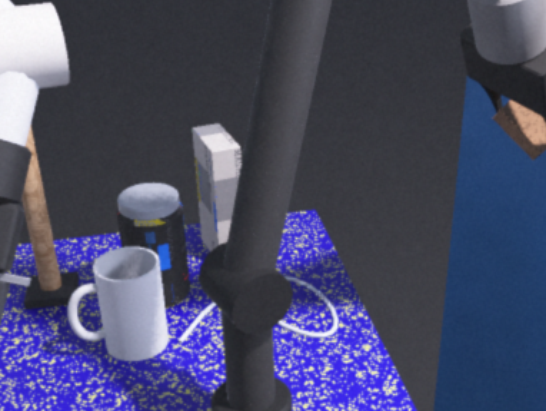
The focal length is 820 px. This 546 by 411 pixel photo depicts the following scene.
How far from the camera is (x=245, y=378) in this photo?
80.7 centimetres

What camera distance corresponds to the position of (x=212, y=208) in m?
1.11

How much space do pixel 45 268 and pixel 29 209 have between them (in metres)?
0.08

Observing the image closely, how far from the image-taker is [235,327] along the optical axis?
77.9 cm

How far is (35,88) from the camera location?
2.087ft

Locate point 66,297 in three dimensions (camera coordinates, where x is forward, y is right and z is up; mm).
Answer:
(1060, -263, -117)

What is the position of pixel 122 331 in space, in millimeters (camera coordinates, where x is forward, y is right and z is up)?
(944, -172, -144)

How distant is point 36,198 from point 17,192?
394 millimetres

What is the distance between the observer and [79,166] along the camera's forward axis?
286.7 cm

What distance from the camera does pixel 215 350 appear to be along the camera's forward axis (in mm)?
976

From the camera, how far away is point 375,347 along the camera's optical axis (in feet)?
3.18

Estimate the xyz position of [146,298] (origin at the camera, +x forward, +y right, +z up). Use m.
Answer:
(0.931, -0.142, -0.105)

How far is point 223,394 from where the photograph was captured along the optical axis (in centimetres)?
85.4

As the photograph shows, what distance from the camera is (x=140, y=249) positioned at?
3.182ft
